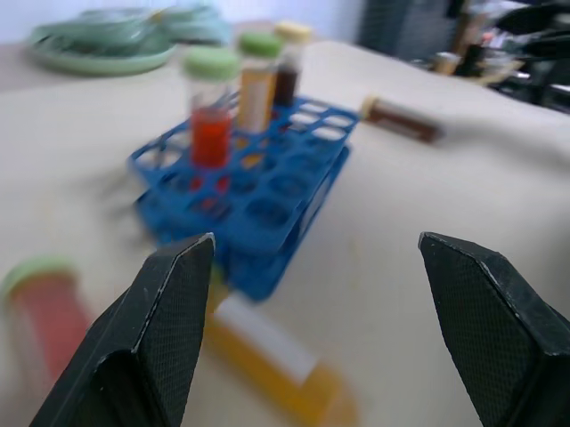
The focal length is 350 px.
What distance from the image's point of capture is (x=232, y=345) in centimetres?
17.8

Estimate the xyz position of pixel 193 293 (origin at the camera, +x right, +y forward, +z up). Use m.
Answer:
(-0.022, 0.084, -0.019)

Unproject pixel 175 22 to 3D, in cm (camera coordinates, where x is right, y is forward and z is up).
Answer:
(-19.8, 62.6, 34.6)

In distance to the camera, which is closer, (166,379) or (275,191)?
(166,379)

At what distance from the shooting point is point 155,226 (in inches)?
9.59

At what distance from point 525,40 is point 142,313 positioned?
1.648ft

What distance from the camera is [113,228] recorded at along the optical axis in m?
0.245

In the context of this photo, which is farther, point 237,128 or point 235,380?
point 237,128

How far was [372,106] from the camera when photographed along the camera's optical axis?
0.459 m

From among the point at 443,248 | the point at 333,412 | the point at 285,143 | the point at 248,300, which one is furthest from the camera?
the point at 285,143

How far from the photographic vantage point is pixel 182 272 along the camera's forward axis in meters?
0.077

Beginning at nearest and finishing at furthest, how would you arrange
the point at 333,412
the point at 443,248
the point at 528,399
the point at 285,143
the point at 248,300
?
the point at 528,399, the point at 443,248, the point at 333,412, the point at 248,300, the point at 285,143

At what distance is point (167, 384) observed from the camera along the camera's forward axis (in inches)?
2.60

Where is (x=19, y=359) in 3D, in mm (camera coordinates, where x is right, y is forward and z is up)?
(-125, 163, -68)

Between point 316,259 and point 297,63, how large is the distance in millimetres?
202

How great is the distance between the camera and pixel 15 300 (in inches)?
7.00

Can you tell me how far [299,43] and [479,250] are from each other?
0.982 feet

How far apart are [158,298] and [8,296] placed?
170 mm

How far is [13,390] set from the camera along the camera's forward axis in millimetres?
153

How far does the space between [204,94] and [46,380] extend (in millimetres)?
174

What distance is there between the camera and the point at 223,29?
0.670 meters

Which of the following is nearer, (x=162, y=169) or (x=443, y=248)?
(x=443, y=248)
